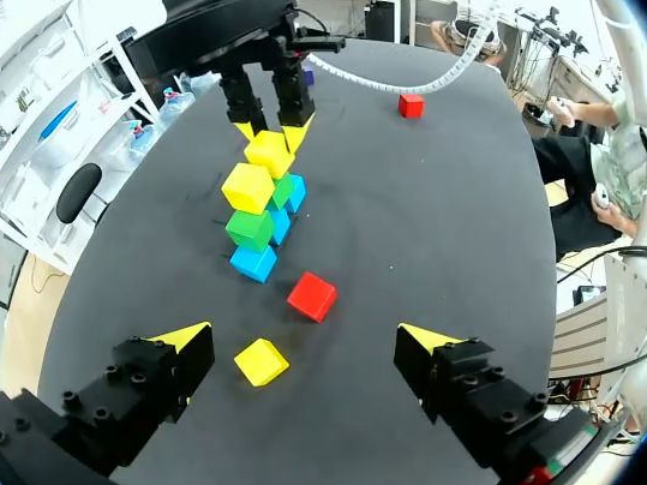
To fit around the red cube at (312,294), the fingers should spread four centimetres.
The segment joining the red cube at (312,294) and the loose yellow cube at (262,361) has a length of seven centimetres.
